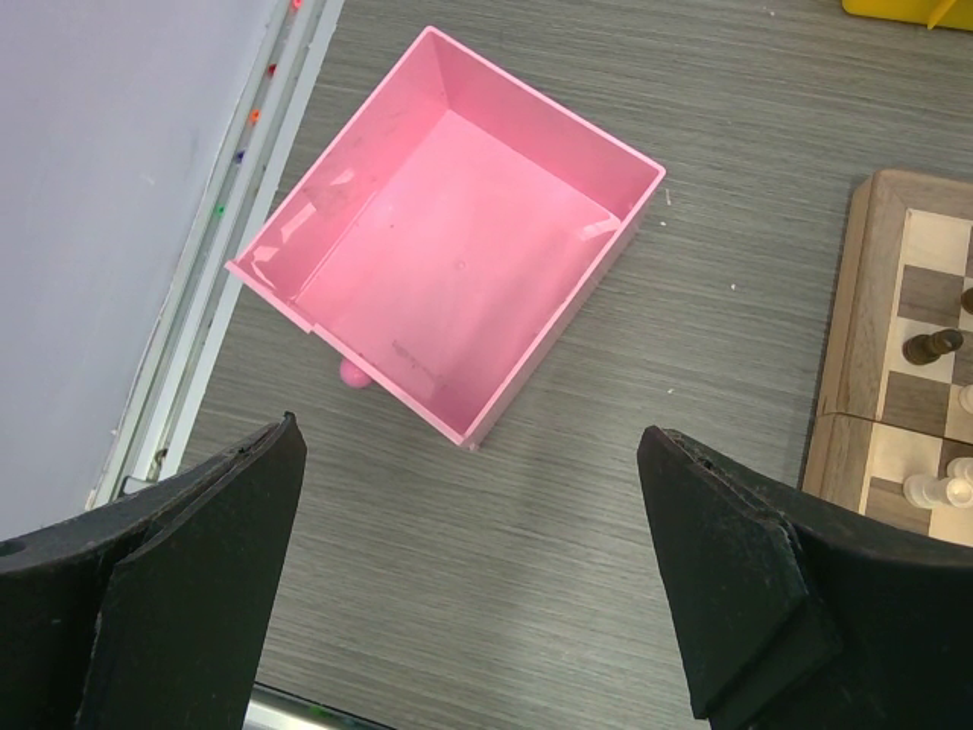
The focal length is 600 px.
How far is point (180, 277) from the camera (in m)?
0.412
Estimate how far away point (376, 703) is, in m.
0.321
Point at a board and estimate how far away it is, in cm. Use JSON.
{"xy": [890, 422], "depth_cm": 30.0}
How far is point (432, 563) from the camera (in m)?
0.332
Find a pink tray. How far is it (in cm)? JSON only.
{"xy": [453, 227], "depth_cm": 36.3}
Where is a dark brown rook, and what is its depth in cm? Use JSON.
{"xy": [923, 349], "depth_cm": 29.6}
